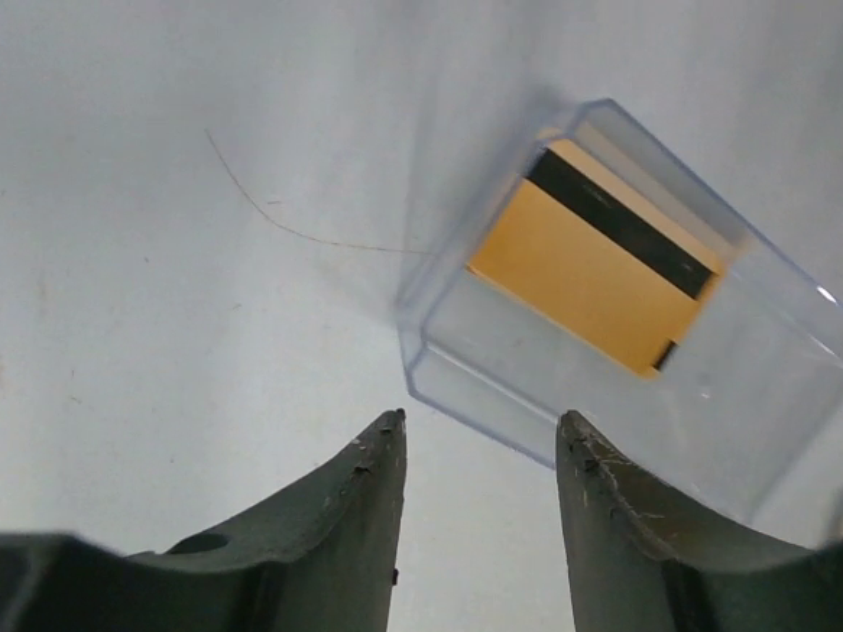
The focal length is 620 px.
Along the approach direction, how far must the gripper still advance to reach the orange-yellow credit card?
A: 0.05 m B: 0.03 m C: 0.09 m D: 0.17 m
C
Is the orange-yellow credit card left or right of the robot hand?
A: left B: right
B
